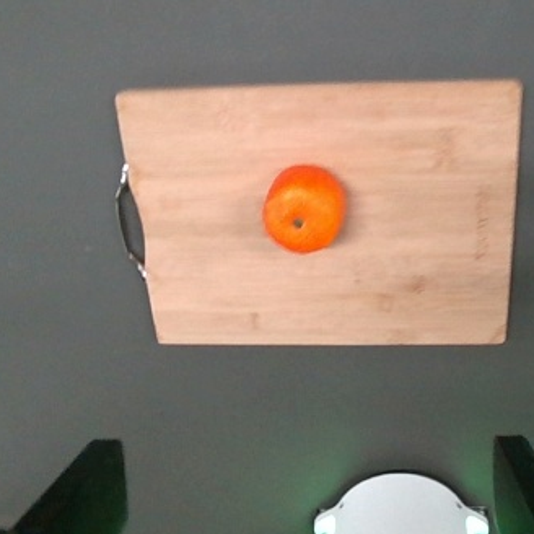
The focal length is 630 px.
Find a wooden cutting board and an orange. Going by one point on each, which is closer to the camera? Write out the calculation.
Wooden cutting board: at (414, 272), depth ~ 56.3 cm
Orange: at (305, 207), depth ~ 48.8 cm
Compare the depths: 48.8 < 56.3
Answer: orange
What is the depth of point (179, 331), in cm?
59.9
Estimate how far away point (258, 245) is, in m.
0.56
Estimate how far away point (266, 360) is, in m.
0.61
